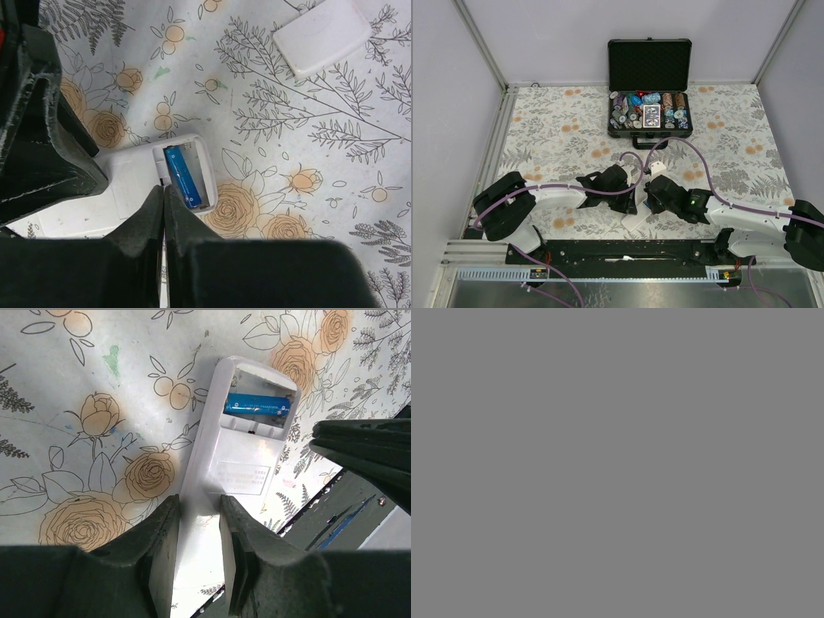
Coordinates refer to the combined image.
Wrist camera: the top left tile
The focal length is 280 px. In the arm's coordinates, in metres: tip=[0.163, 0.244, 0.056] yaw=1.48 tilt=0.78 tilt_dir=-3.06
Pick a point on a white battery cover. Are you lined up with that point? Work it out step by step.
White battery cover: pixel (321, 36)
Where the gripper would land if lowered vertically: (174, 179)
Gap right in the image: about 0.090 m
Gap up in the image: about 0.089 m
Image right, in the arm's axes = (cos(yaw), sin(yaw)) = (cos(1.48), sin(1.48)) = (0.091, 0.996)
Image up, in the arm's axes = (-sin(yaw), cos(yaw)) = (-0.996, 0.091)
Move = gap right * image right + gap up * image up = 0.090 * (0.091, 0.996) + 0.089 * (-0.996, 0.091) = (-0.080, 0.098) m
Goal = tip + move = (0.163, 0.244) + (-0.080, 0.098) = (0.083, 0.342) m
Length of the move = sqrt((-0.080)^2 + 0.098^2) = 0.127 m
Lined up (within 0.02 m)? 0.127 >= 0.02, so no
